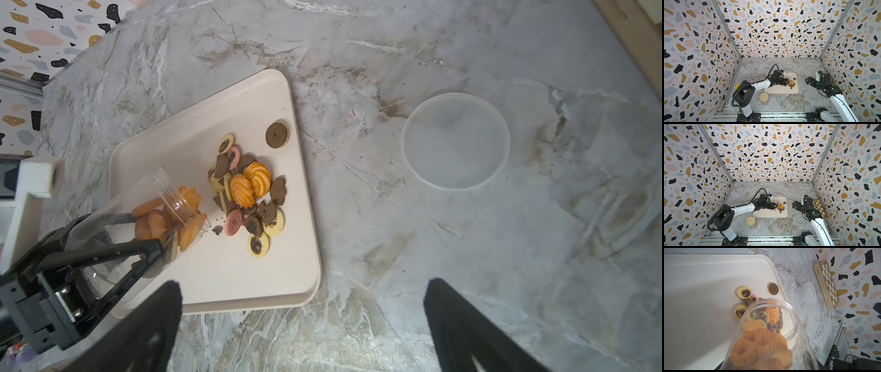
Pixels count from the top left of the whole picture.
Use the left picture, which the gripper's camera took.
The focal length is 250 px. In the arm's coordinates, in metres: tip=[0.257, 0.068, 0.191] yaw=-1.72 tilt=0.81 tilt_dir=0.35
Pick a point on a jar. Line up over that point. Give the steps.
Jar: at (136, 214)
Going straight down, the gripper lands at: (385, 243)
Error right in the image ~ -0.218 m
Error up in the image ~ 0.024 m
Image right, in the arm's axes = (cos(yaw), sin(yaw)) = (cos(-1.72), sin(-1.72)) = (-0.149, -0.989)
Image up, in the arm's axes = (-sin(yaw), cos(yaw)) = (0.989, -0.149)
Move = error right * image right + error up * image up = -0.218 * (-0.149, -0.989) + 0.024 * (0.989, -0.149) = (0.056, 0.212) m
Goal = tip + move = (0.257, 0.068) + (0.056, 0.212) = (0.313, 0.280) m
Distance to move = sqrt(0.056**2 + 0.212**2) = 0.219 m
Already lined up (within 0.02 m)? 0.219 >= 0.02, so no
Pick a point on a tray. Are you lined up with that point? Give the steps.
Tray: at (192, 129)
Going straight down, the gripper lands at: (385, 243)
Error right in the image ~ -0.280 m
Error up in the image ~ 0.144 m
Image right, in the arm's axes = (cos(yaw), sin(yaw)) = (cos(-1.72), sin(-1.72)) = (-0.149, -0.989)
Image up, in the arm's axes = (-sin(yaw), cos(yaw)) = (0.989, -0.149)
Move = error right * image right + error up * image up = -0.280 * (-0.149, -0.989) + 0.144 * (0.989, -0.149) = (0.184, 0.255) m
Goal = tip + move = (0.257, 0.068) + (0.184, 0.255) = (0.441, 0.323) m
Distance to move = sqrt(0.184**2 + 0.255**2) = 0.314 m
Lined up (within 0.02 m)? 0.314 >= 0.02, so no
